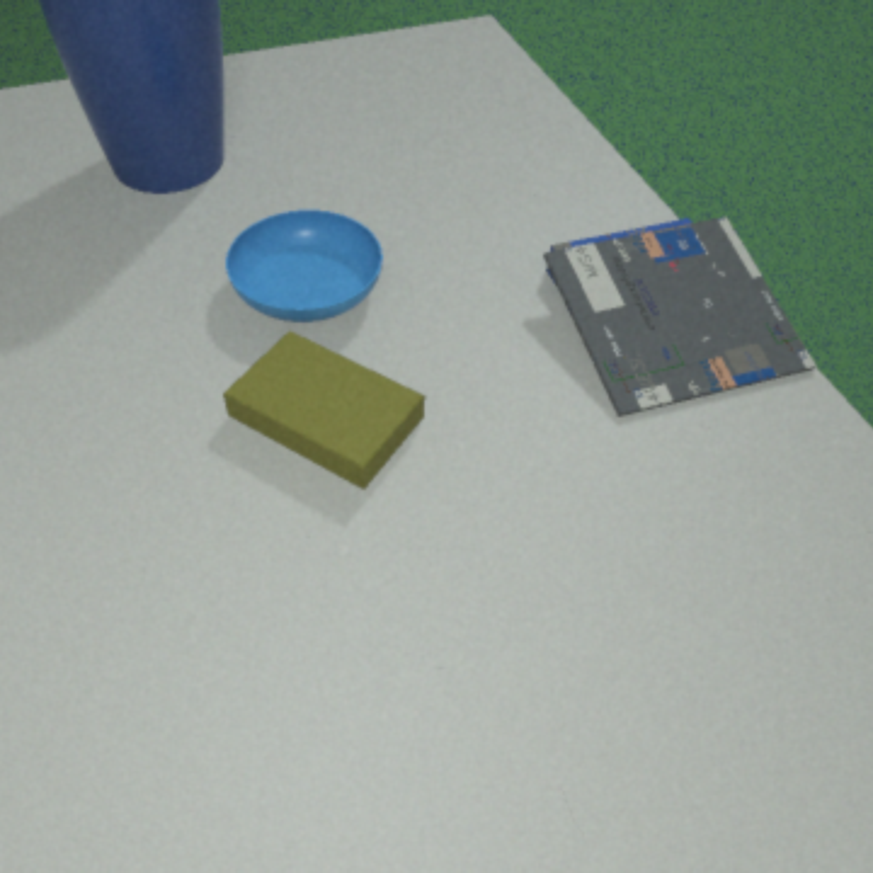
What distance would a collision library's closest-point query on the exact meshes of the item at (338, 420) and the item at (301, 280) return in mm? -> 11
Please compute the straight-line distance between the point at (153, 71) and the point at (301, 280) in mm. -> 132
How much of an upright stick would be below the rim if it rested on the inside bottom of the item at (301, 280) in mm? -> 16
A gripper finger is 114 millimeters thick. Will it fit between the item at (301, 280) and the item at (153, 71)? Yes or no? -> No
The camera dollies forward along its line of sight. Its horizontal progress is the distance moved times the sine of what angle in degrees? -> 39
